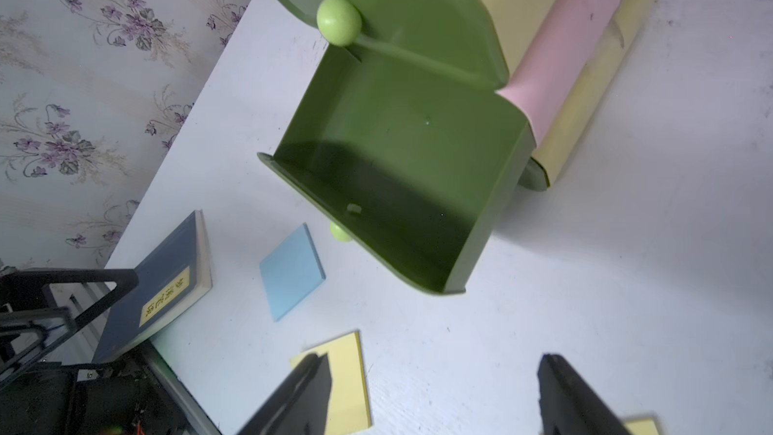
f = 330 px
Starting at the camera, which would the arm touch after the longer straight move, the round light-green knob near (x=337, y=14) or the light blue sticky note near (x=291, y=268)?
the light blue sticky note

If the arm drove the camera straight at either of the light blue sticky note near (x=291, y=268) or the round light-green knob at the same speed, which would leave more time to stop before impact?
the light blue sticky note

